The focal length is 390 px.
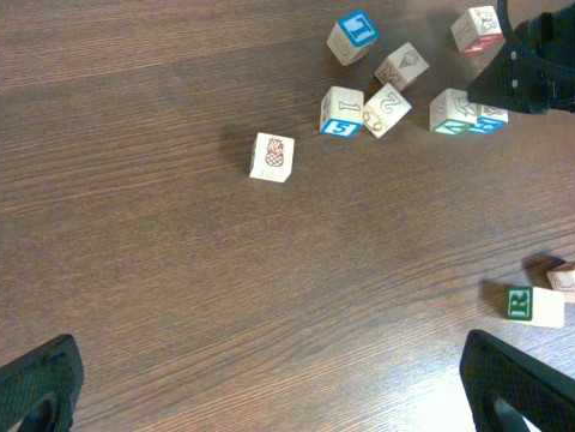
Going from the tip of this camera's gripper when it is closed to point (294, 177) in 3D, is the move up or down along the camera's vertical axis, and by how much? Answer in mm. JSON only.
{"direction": "up", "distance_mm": 68}

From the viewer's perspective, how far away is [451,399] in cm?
33.3

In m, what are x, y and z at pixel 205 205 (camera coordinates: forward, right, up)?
(0.323, -0.069, 0.008)

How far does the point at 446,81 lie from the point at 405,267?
0.198 m

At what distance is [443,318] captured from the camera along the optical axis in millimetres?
347

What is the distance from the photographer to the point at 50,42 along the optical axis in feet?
1.057

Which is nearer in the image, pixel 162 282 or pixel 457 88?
pixel 162 282

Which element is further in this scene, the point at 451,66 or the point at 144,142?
the point at 451,66

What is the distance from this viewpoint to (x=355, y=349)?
0.324 metres

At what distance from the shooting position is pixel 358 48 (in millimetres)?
352

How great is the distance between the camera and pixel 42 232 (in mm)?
291

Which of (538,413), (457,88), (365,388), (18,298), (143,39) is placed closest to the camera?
(538,413)

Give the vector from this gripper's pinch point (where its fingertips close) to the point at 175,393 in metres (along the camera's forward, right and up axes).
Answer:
(0.193, -0.080, -0.099)

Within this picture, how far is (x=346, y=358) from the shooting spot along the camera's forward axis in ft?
1.055

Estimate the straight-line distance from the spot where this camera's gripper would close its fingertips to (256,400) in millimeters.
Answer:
233

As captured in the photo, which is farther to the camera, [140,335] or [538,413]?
[140,335]

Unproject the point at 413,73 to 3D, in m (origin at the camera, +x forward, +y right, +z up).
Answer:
(0.356, 0.115, 0.129)

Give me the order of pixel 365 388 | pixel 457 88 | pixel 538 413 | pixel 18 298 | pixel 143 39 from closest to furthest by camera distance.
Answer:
pixel 538 413, pixel 18 298, pixel 365 388, pixel 143 39, pixel 457 88

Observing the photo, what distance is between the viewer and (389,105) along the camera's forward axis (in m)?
0.344

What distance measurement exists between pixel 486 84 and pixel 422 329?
21.6 cm

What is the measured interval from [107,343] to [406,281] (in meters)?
0.251

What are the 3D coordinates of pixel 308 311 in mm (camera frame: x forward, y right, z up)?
(323, 17, -79)

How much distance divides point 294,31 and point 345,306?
261 millimetres

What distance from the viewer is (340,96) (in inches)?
13.18

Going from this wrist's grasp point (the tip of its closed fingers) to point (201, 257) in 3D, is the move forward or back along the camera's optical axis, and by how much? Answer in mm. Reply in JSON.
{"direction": "forward", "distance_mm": 218}

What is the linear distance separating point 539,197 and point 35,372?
17.50 inches

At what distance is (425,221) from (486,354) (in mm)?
290
